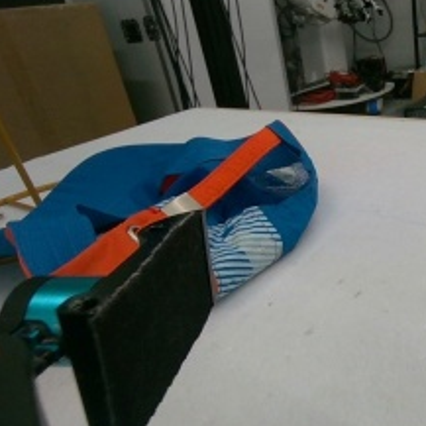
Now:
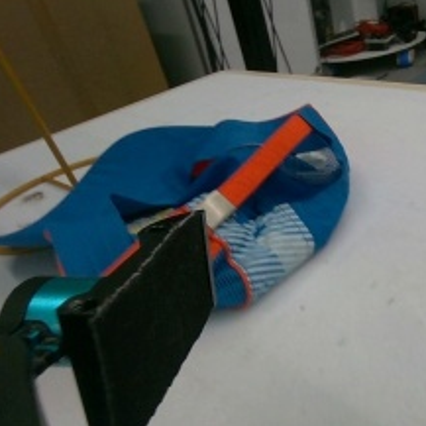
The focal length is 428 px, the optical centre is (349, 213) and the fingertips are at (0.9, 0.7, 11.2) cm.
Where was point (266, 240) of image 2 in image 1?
[234, 239]
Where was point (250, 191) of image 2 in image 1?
[219, 195]
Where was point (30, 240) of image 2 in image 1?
out of view
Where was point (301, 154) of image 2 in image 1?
[271, 170]
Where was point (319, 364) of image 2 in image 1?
[286, 351]
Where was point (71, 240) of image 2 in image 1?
[39, 250]
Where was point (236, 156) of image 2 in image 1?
[206, 166]
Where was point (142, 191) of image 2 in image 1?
[110, 205]
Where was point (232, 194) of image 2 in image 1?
[201, 197]
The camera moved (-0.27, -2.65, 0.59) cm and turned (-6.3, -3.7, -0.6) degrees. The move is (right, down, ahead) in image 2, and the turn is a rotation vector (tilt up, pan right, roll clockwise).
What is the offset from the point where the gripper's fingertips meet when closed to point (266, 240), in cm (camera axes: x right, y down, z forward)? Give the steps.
In image 1: (234, 239)
Lens distortion: small
Corrected for the turn = (234, 239) rotated by (6.3, 3.7, 0.6) degrees = (263, 191)
Shift in y = 191 − 240 = -49 px
Pixels from centre = 191 − 213 = -22 px
Depth = (focal length × move down − pixels from centre × move ahead) / shift = (428 × (-2.65) − (-22) × 0.59) / (-49) = (-1134.2 − (-12.98)) / (-49) = -1121.22 / (-49) = 22.9 cm
Right of the camera = (x − centre x) × depth / focal length = (266 − 349) × 22.9 / 428 = -4.4 cm
Down from the camera = (y − centre y) × depth / focal length = (240 − 213) × 22.9 / 428 = 1.4 cm
From the fingertips = (right, down, depth) − fingertips = (-4.4, 1.4, 22.9) − (0.9, 0.7, 11.2) = (-5.3, 0.7, 11.7) cm
Would closing now pinch that exact spot? no
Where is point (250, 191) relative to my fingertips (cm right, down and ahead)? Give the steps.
In image 1: (219, 195)
Lens distortion: small
Corrected for the turn = (219, 195) rotated by (6.3, 3.7, 0.6) degrees = (248, 147)
Shift in y = 147 − 191 = -44 px
Pixels from centre = 147 − 213 = -66 px
Depth = (focal length × move down − pixels from centre × move ahead) / shift = (428 × (-2.65) − (-66) × 0.59) / (-44) = (-1134.2 − (-38.94)) / (-44) = -1095.26 / (-44) = 24.9 cm
Right of the camera = (x − centre x) × depth / focal length = (250 − 349) × 24.9 / 428 = -5.8 cm
Down from the camera = (y − centre y) × depth / focal length = (191 − 213) × 24.9 / 428 = -1.3 cm
From the fingertips = (right, down, depth) − fingertips = (-5.8, -1.3, 24.9) − (0.9, 0.7, 11.2) = (-6.7, -2.0, 13.7) cm
Would closing now pinch that exact spot? no
